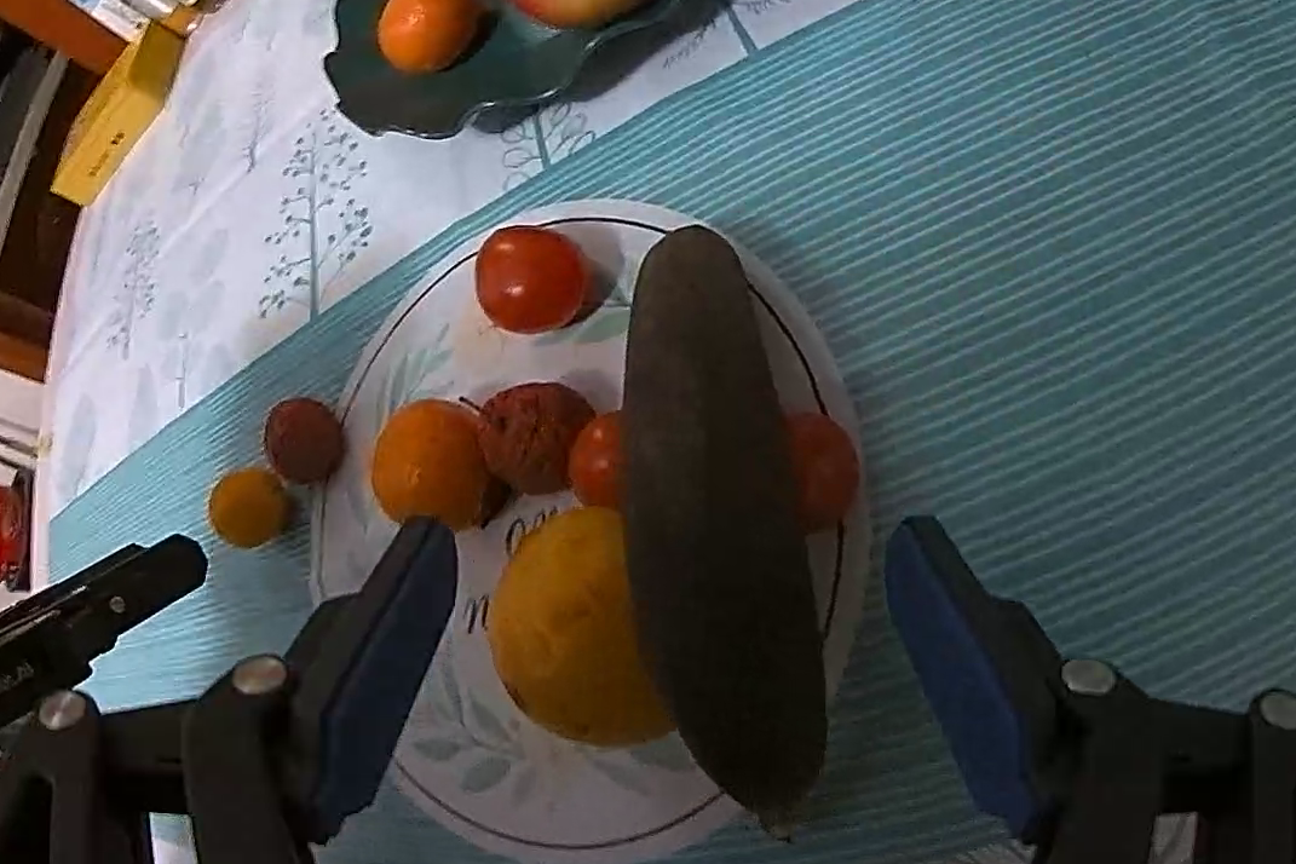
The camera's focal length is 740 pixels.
Q1. Find the true width of the dark long fruit @ (718,558). Answer in millimetres.
A1. 32 mm.

Q2. Which one's further back, the dark long fruit @ (718,558) or the tomato @ (530,280)?
A2. The tomato.

Q3. Checking: how far is the white leaf-print plate @ (476,766) from my camera right now? Answer in millimetres.
A3. 191 mm.

Q4. Please compute the straight-line distance between the white leaf-print plate @ (476,766) and the tomato @ (530,280). Answer in millimetres.
A4. 149 mm.

